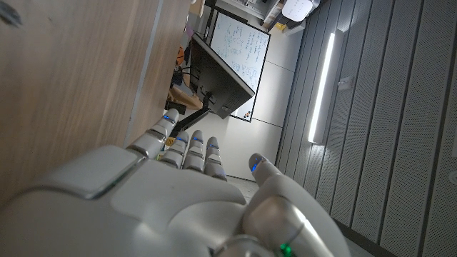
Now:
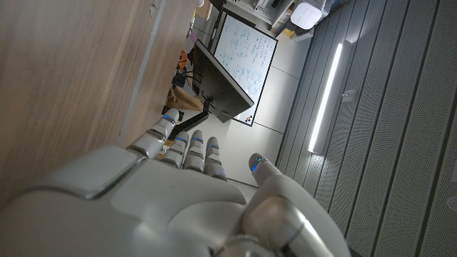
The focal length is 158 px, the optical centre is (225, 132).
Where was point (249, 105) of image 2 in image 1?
[250, 95]
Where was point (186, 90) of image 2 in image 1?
[183, 89]
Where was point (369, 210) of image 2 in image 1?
[372, 194]
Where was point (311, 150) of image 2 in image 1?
[311, 140]
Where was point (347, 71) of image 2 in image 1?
[341, 60]
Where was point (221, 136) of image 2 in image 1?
[220, 134]
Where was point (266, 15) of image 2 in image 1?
[257, 10]
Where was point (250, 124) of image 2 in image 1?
[249, 120]
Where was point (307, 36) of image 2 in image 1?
[299, 28]
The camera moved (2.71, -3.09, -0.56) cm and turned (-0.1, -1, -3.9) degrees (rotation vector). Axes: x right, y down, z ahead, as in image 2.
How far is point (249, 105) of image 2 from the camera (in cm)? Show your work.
In image 1: (250, 95)
Lens distortion: small
Corrected for the turn = (250, 95) rotated by (0.1, 1, 3.9) degrees = (255, 96)
Parallax in y = 96 - 105 = -9 px, too small to triangulate
Depth: about 75.3 cm
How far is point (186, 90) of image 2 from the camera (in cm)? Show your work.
In image 1: (183, 89)
Lens distortion: small
Corrected for the turn = (183, 89) rotated by (0.1, 1, 3.9) degrees = (189, 86)
Parallax in y = 86 - 90 = -4 px, too small to triangulate
Depth: about 163.7 cm
